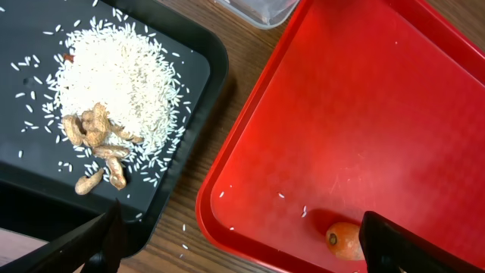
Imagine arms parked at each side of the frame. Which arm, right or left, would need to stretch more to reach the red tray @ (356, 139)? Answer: Left.
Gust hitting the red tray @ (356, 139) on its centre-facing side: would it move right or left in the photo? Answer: Right.
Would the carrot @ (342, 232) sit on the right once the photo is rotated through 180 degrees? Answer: No.
